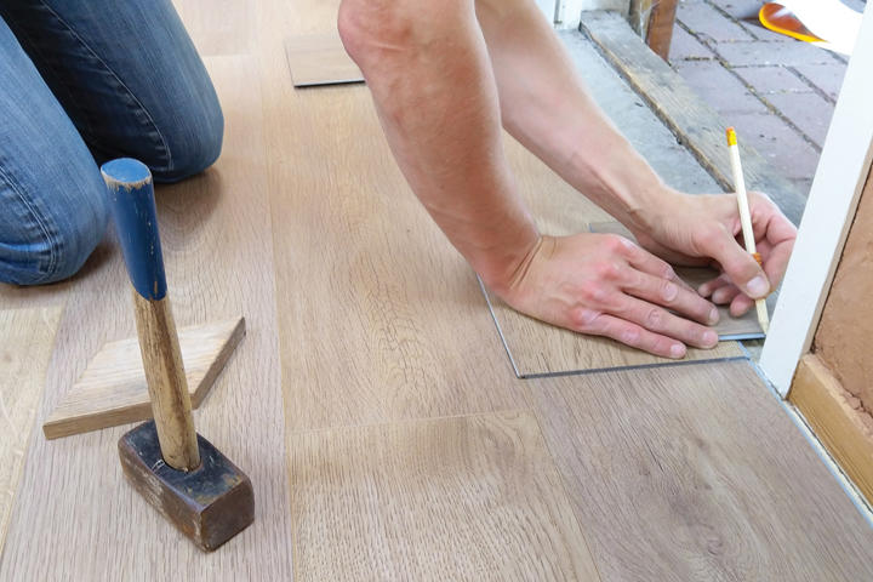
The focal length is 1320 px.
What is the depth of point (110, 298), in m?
1.193
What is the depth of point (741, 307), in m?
1.155
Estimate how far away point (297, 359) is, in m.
1.122
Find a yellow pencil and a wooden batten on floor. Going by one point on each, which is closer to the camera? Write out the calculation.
Yellow pencil: pixel (745, 217), depth ≈ 115.0 cm
Wooden batten on floor: pixel (684, 110), depth ≈ 150.6 cm
Comparison: 115.0 < 150.6
Closer to the camera: yellow pencil
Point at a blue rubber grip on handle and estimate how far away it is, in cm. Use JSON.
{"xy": [136, 224], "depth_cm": 84.7}
